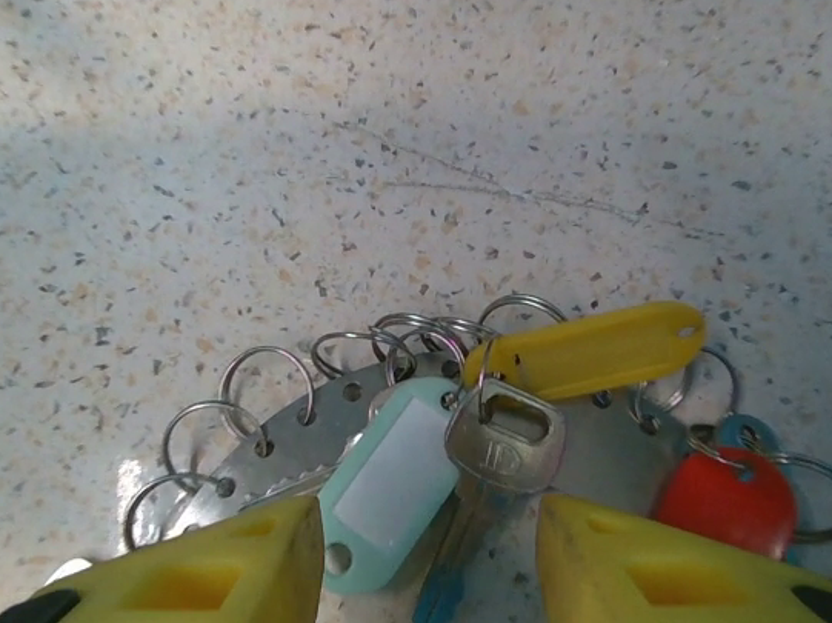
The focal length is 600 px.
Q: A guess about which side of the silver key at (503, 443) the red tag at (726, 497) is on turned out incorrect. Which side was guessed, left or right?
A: left
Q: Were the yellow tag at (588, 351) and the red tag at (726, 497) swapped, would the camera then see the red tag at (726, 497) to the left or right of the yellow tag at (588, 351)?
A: left
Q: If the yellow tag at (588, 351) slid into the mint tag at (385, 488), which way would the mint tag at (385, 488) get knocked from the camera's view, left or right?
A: left
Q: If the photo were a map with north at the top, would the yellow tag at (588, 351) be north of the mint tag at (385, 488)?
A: yes
